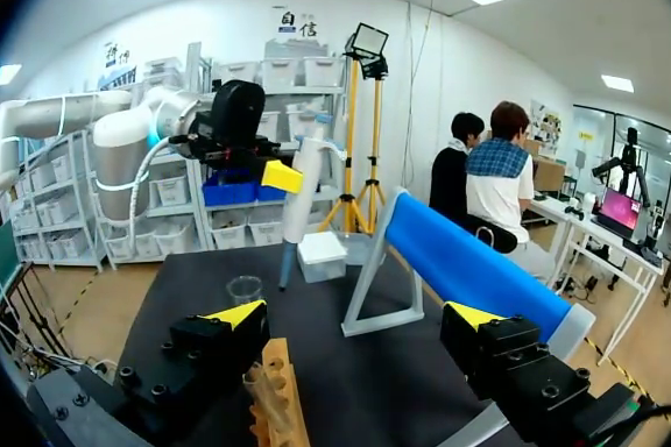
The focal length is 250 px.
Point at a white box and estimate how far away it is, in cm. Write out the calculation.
Pixel: (322, 254)
Endpoints: (300, 261), (347, 251)
Size in pixels = √((347 − 300)² + (261 − 251)²) = 48 px
True size ≈ 11.1 cm
Depth = focal length × true size ÷ size in pixels = 250 × 11.1 ÷ 48 = 57.8 cm
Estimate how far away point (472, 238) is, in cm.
21.2
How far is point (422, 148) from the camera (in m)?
2.65
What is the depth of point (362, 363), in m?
0.36
